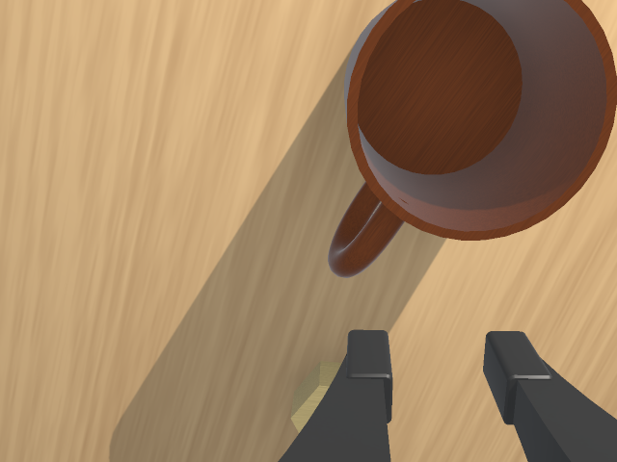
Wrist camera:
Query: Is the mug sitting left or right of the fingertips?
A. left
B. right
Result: B
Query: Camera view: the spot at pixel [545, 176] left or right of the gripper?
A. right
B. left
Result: A
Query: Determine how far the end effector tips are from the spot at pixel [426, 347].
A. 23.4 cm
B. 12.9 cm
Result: B
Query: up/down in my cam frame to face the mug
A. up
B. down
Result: A
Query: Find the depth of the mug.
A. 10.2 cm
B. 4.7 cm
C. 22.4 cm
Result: C
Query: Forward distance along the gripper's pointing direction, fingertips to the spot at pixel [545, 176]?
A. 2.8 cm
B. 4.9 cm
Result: B
